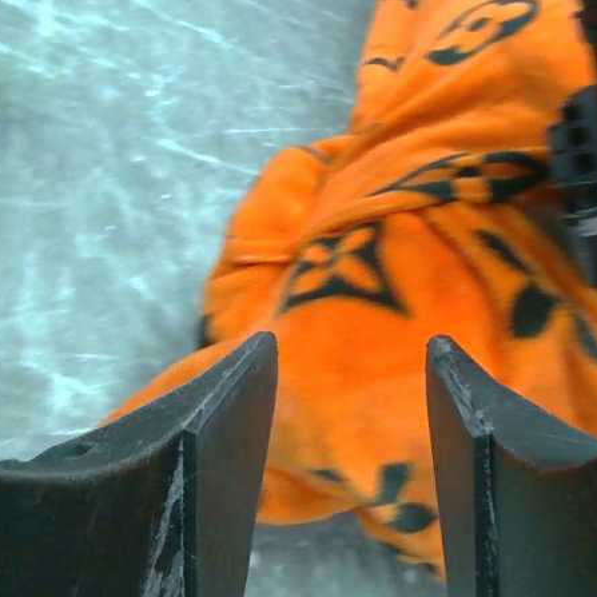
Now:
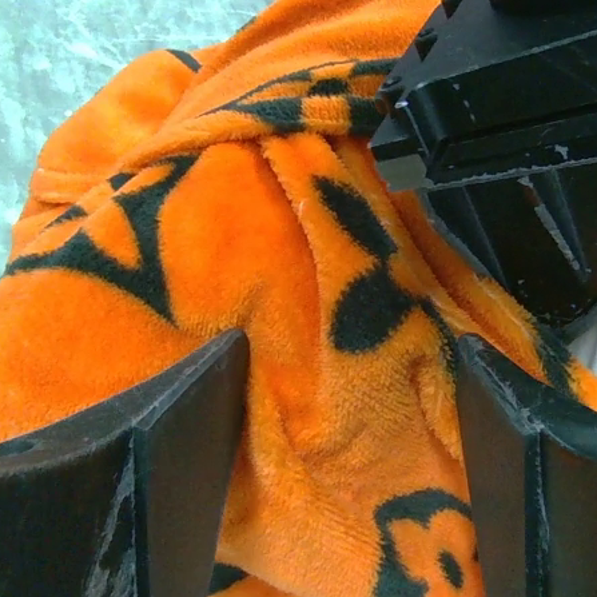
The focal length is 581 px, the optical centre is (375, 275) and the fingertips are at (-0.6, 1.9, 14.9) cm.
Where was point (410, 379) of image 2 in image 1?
[565, 353]
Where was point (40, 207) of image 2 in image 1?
[232, 268]
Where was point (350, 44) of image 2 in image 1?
[463, 141]
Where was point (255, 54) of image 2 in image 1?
[387, 149]
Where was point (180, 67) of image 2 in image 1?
[311, 159]
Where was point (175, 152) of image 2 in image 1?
[365, 220]
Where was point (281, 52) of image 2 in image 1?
[412, 148]
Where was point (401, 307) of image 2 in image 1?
[550, 307]
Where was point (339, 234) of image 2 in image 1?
[500, 266]
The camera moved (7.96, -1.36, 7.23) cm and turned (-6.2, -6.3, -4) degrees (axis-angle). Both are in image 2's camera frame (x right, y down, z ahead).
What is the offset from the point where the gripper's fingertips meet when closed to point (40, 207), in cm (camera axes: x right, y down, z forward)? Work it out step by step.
In image 1: (232, 268)
Lens distortion: small
With the camera's turn undone = (232, 268) rotated by (6.2, 6.3, 4) degrees = (300, 198)
Parallax in x = 300 - 40 = 260 px
Pixels from centre = 300 - 375 = -75 px
Depth = (focal length * move right - pixels from centre * move ahead) / parallax = (581 * 7.96 - (-75) * 7.23) / 260 = (4624.76 - (-542.25)) / 260 = 5167.01 / 260 = 19.9 cm
Right of the camera = (x - centre x) * depth / focal length = (40 - 375) * 19.9 / 581 = -11.5 cm
Down from the camera = (y - centre y) * depth / focal length = (207 - 275) * 19.9 / 581 = -2.3 cm
Offset = (right, down, depth) - fingertips = (-11.5, -2.3, 19.9) - (-0.6, 1.9, 14.9) = (-10.9, -4.2, 5.0) cm
Between the fingers? no
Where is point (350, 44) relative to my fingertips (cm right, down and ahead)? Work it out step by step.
In image 1: (463, 141)
Lens distortion: small
With the camera's turn undone = (463, 141) rotated by (6.2, 6.3, 4) degrees = (546, 78)
Parallax in x = 546 - 350 = 196 px
Pixels from centre = 546 - 375 = 171 px
Depth = (focal length * move right - pixels from centre * move ahead) / parallax = (581 * 7.96 - 171 * 7.23) / 196 = (4624.76 - 1236.33) / 196 = 3388.43 / 196 = 17.3 cm
Right of the camera = (x - centre x) * depth / focal length = (350 - 375) * 17.3 / 581 = -0.7 cm
Down from the camera = (y - centre y) * depth / focal length = (44 - 275) * 17.3 / 581 = -6.9 cm
Offset = (right, down, depth) - fingertips = (-0.7, -6.9, 17.3) - (-0.6, 1.9, 14.9) = (-0.1, -8.8, 2.4) cm
Between the fingers? no
